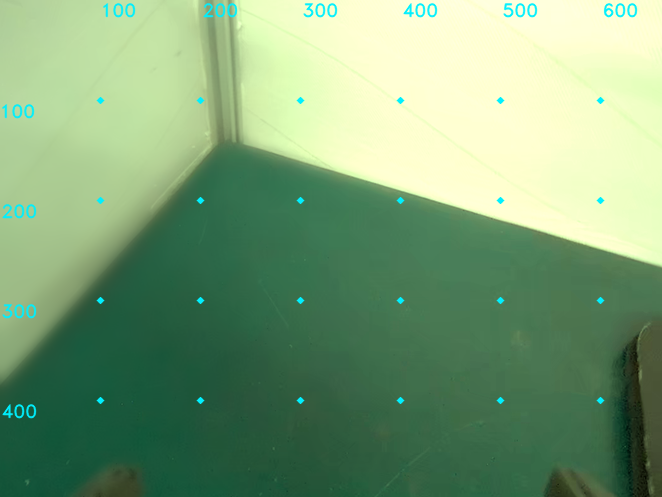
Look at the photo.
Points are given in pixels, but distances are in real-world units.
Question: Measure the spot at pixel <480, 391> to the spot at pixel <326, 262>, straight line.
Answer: 16.3 centimetres

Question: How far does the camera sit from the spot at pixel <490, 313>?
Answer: 35.7 centimetres

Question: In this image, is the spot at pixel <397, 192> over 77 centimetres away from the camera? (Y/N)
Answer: N

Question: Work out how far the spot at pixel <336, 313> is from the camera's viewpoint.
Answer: 34.6 centimetres

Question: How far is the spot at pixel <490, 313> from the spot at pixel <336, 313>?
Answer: 13.2 centimetres

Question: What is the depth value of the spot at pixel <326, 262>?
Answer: 38.4 centimetres

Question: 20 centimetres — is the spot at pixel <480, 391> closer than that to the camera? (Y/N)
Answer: N

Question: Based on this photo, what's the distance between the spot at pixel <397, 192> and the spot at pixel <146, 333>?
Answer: 28.2 centimetres

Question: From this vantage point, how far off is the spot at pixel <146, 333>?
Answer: 31.9 centimetres

